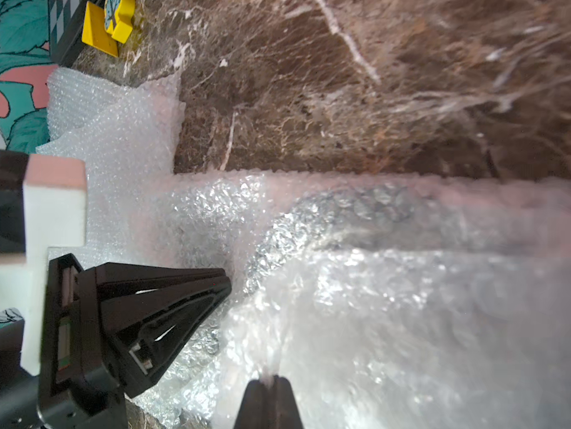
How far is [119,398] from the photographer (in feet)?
0.429

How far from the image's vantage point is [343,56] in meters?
0.164

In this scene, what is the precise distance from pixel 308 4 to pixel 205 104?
103mm

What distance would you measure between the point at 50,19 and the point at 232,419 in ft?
1.886

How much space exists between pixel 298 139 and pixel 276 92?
3.7 centimetres

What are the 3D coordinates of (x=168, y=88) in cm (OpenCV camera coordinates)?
(-10.8, -10.7, 25.6)

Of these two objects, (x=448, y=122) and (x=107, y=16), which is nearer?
(x=448, y=122)

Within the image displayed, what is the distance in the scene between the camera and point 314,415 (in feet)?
0.505

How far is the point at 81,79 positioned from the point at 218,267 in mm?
359

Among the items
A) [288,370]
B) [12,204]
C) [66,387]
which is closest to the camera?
[12,204]

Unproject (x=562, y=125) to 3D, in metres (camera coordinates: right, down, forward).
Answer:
(0.100, -0.030, 0.113)

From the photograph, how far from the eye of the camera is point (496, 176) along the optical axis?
12.2 cm

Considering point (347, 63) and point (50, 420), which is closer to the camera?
point (50, 420)

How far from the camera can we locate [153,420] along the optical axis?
264 mm

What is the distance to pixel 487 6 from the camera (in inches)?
5.05

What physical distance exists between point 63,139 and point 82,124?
0.131 feet

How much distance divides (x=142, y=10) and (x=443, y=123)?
328 millimetres

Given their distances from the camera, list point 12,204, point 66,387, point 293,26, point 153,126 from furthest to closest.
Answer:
point 153,126 → point 293,26 → point 66,387 → point 12,204

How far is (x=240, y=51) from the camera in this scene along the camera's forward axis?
213 mm

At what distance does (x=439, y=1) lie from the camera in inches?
5.45

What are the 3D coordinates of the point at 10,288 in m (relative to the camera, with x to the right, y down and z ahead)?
(-0.115, 0.029, 0.106)

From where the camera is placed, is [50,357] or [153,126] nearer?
[50,357]

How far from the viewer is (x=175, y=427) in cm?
23.8
